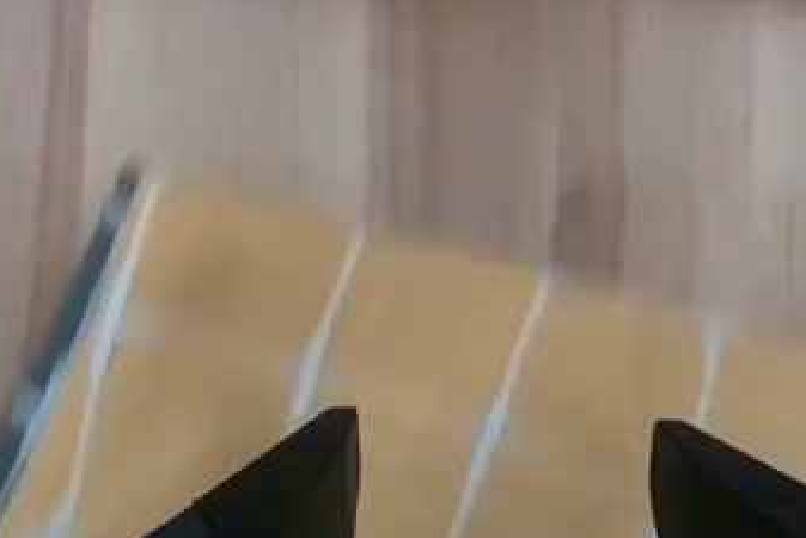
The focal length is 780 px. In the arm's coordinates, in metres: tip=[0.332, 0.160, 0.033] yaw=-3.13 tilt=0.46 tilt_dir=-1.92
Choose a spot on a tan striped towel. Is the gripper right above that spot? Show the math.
Tan striped towel: pixel (458, 405)
Where the gripper would land: (455, 423)
Offset right in the image: about 0.001 m
Offset up in the image: about 0.004 m
Image right, in the arm's axes = (cos(yaw), sin(yaw)) = (cos(-3.13), sin(-3.13)) = (-1.000, -0.012)
Image up, in the arm's axes = (-sin(yaw), cos(yaw)) = (0.012, -1.000)
Move = offset right * image right + offset up * image up = 0.001 * (-1.000, -0.012) + 0.004 * (0.012, -1.000) = (-0.001, -0.004) m
Goal = tip + move = (0.332, 0.160) + (-0.001, -0.004) = (0.331, 0.156) m
Length of the move = sqrt((-0.001)^2 + (-0.004)^2) = 0.004 m
Lined up (within 0.02 m)? 0.004 < 0.02, so yes
